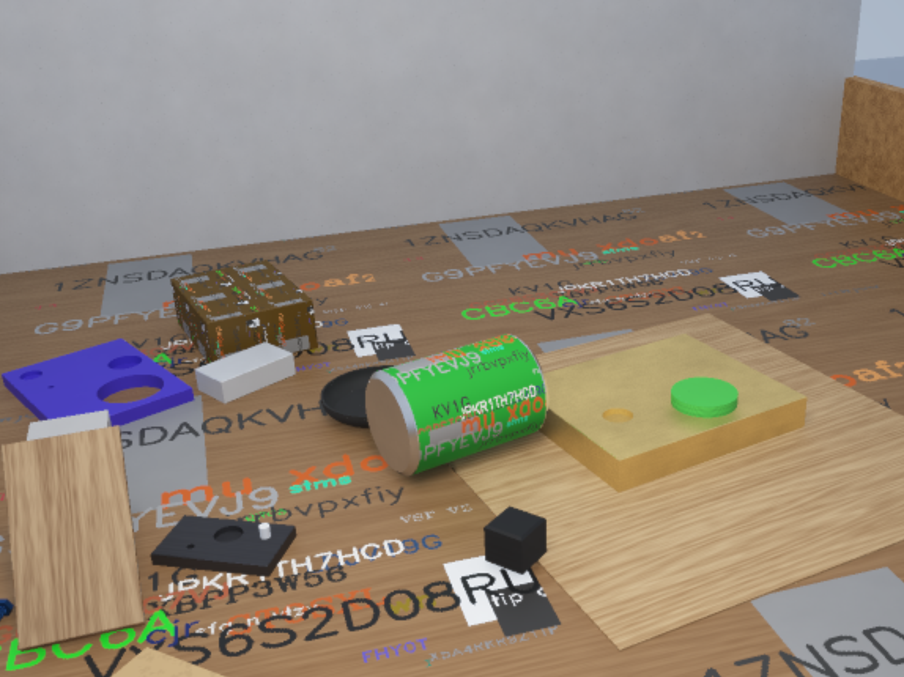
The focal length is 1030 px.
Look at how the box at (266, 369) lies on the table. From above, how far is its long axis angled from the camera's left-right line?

45°

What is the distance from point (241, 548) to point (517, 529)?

169 mm

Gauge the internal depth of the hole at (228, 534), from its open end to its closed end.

4 mm

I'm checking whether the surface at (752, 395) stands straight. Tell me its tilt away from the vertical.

90°

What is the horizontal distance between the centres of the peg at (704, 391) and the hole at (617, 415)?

65 mm

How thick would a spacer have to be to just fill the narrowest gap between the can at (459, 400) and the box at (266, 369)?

150 mm

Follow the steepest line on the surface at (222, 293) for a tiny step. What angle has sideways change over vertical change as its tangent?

90°

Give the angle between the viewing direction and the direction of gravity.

66°

